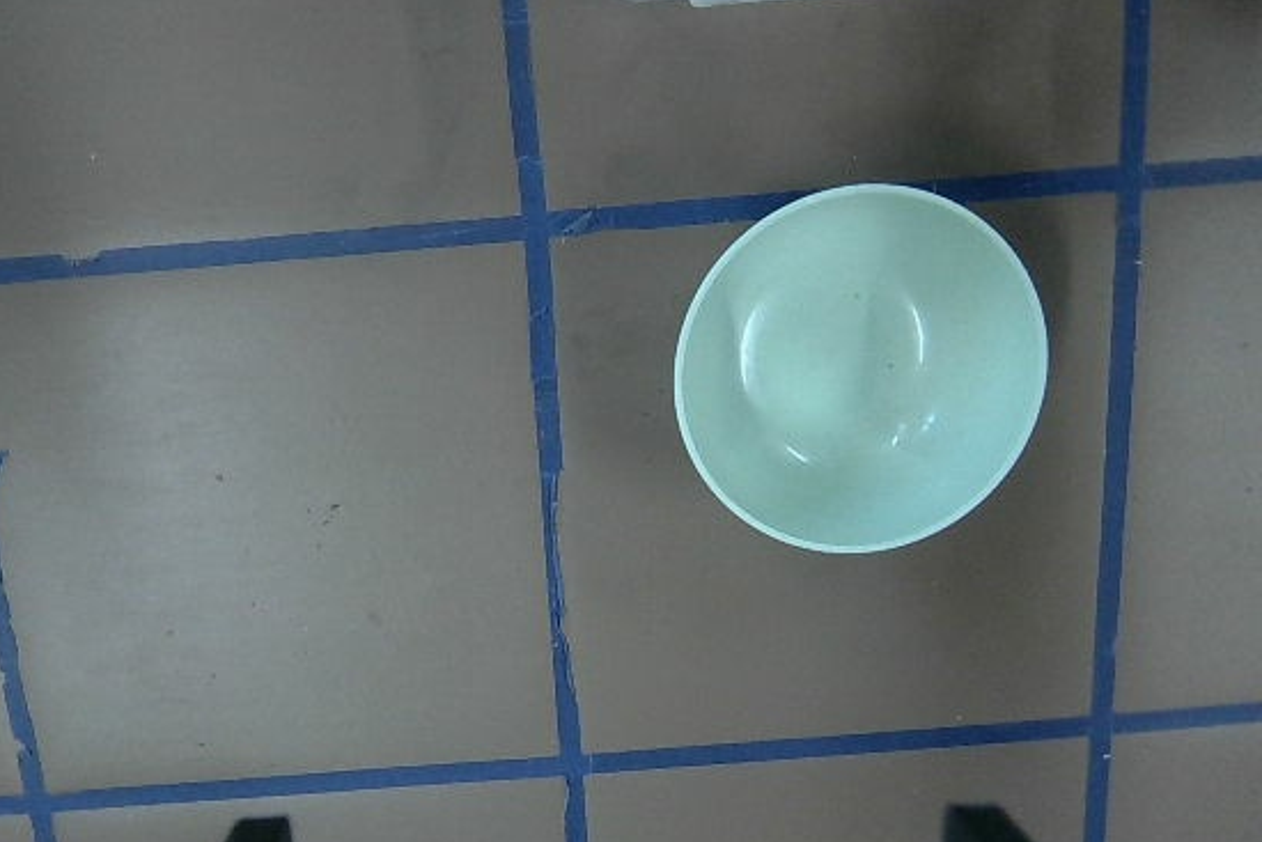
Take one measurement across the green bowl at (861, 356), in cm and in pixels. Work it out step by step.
Physical size ≈ 13.5 cm
Edge pixels: (726, 503), (995, 234)
Apparent size = √((995 − 726)² + (503 − 234)²) = 380 px
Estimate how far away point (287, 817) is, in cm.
49.5
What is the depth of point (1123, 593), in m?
0.468
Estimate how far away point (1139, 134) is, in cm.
42.1
